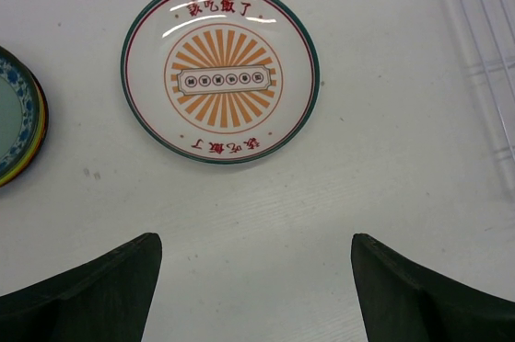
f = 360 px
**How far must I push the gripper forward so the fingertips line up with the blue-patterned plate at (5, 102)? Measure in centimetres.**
20.0

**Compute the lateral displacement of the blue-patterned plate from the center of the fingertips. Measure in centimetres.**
24.0 left

